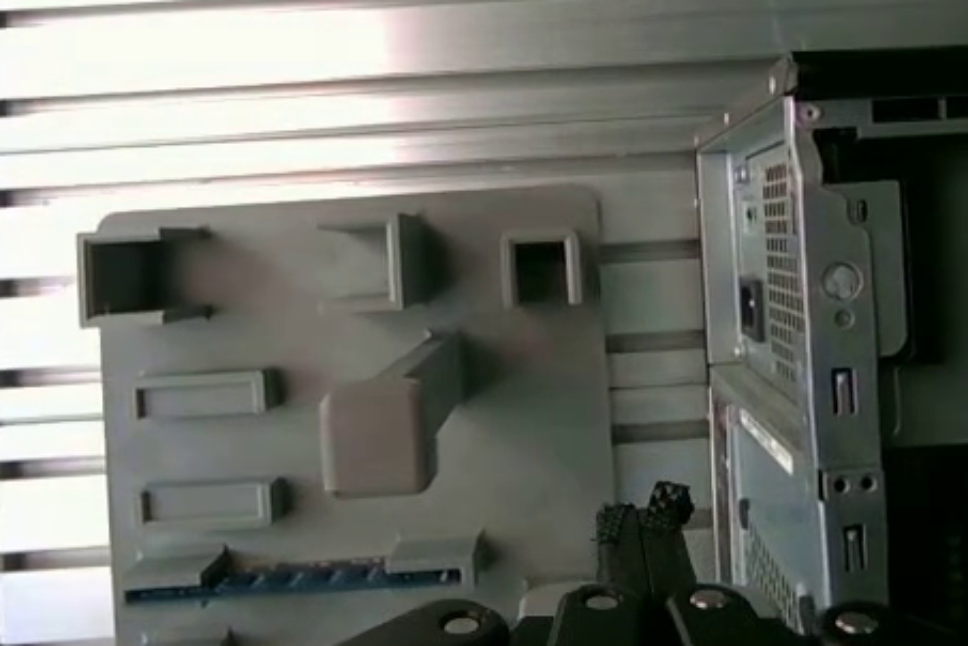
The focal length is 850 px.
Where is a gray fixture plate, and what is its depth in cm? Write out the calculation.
Pixel: (524, 475)
Edge pixels: (110, 455), (607, 425)
Size in pixels = √((607 - 110)² + (455 - 425)²) = 498 px
Real size ≈ 21.4 cm
Distance from the camera = focal length · real size / size in pixels = 850 · 21.4 / 498 = 36.5 cm
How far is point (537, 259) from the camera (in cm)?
35.6
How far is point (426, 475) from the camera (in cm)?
22.9
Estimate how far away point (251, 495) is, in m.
0.352
